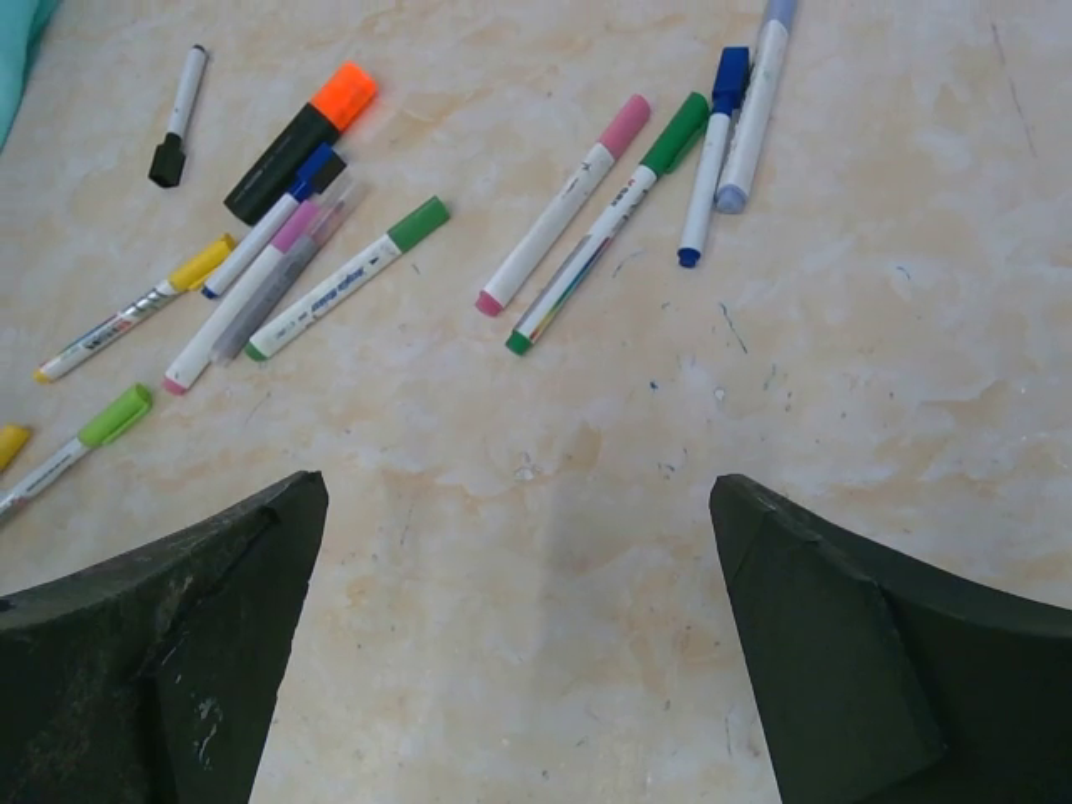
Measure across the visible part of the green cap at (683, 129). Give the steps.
True size ≈ 4.2 cm
Opposite edges: (653, 172), (707, 97)
Size in the image = sqrt((707 - 653)^2 + (172 - 97)^2) = 92 px
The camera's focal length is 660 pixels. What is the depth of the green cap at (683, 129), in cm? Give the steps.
Distance from the camera = focal length * true size / size in the image = 660 * 4.2 / 92 = 30.1 cm
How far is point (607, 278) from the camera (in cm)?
28.6
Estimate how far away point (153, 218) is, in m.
0.39
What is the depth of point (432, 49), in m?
0.36
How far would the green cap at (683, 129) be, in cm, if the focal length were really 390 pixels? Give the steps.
Distance from the camera = focal length * true size / size in the image = 390 * 4.2 / 92 = 17.8 cm
